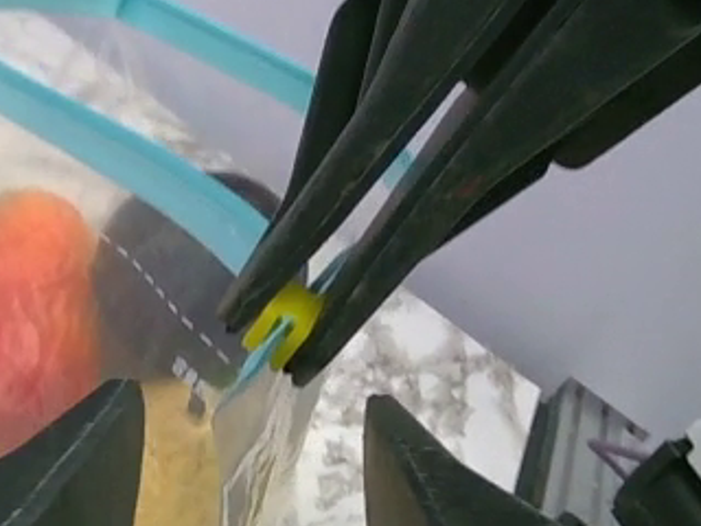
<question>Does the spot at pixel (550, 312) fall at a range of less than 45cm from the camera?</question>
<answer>No</answer>
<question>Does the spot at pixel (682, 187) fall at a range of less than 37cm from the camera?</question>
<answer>No</answer>
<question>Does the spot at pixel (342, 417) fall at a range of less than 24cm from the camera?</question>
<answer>No</answer>
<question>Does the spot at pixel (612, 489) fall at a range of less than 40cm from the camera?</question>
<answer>No</answer>
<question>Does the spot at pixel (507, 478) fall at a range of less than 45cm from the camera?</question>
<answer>No</answer>
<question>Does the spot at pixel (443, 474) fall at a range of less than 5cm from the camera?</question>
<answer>No</answer>
